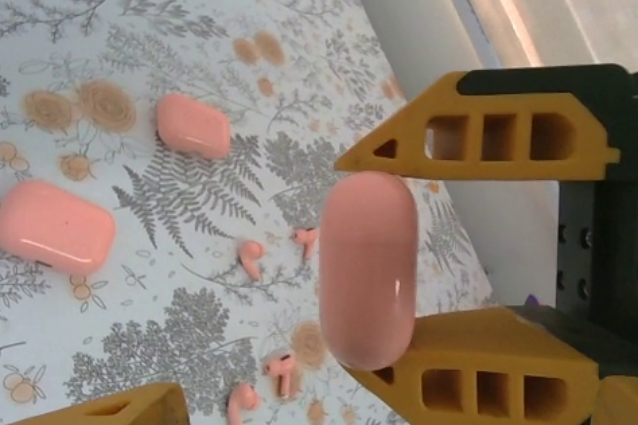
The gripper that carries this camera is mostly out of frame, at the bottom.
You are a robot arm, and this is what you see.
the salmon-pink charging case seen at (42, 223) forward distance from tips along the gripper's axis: 18.3 cm
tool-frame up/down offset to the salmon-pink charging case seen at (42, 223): Down: 5.7 cm
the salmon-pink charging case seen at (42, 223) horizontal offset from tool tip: Left: 18.7 cm
